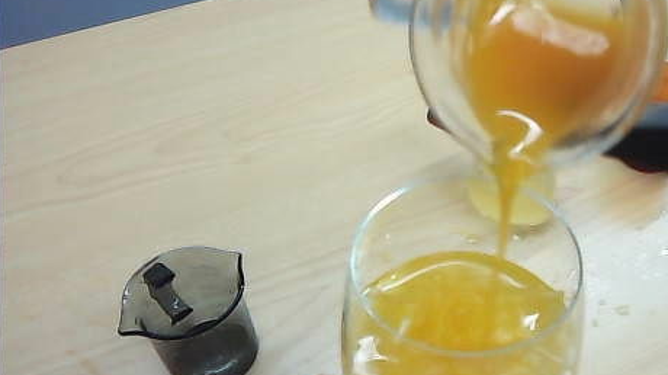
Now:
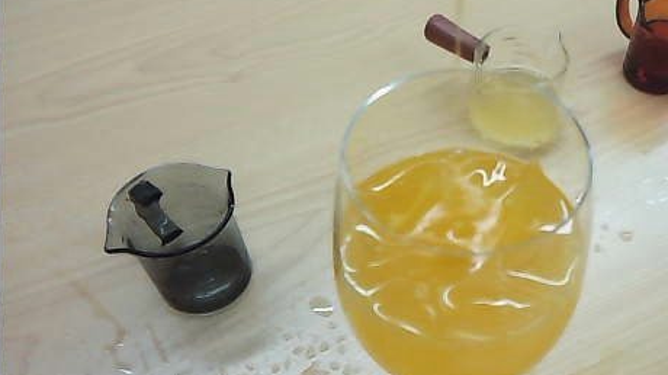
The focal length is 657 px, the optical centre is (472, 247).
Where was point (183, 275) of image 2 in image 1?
[192, 355]
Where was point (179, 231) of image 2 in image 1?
[189, 310]
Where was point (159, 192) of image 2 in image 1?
[171, 274]
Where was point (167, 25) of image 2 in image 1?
[182, 109]
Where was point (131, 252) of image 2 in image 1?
[144, 334]
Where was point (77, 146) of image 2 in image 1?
[93, 226]
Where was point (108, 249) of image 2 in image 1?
[121, 331]
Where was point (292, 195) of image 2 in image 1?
[299, 273]
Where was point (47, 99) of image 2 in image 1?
[65, 181]
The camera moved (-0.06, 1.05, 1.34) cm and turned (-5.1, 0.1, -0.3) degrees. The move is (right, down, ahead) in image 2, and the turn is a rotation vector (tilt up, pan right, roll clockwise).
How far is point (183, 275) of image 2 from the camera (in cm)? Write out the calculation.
Match in image 1: (192, 355)
Lens distortion: small
Without the rotation = (192, 355) rotated by (5.1, -0.1, 0.3) degrees = (193, 294)
Disparity in y = 294 - 275 = 19 px
Pixels from centre = 294 - 247 = 47 px
Depth = (focal length * move down - pixels from centre * move ahead) / disparity = (657 * 1.05 - 47 * 1.34) / 19 = (689.85 - 62.98) / 19 = 626.87 / 19 = 33.0 cm
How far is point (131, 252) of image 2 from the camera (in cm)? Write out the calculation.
Match in image 1: (144, 334)
Lens distortion: small
Without the rotation = (144, 334) rotated by (5.1, -0.1, 0.3) degrees = (145, 273)
Disparity in y = 273 - 252 = 21 px
Pixels from centre = 273 - 247 = 26 px
Depth = (focal length * move down - pixels from centre * move ahead) / disparity = (657 * 1.05 - 26 * 1.34) / 21 = (689.85 - 34.84) / 21 = 655.01 / 21 = 31.2 cm
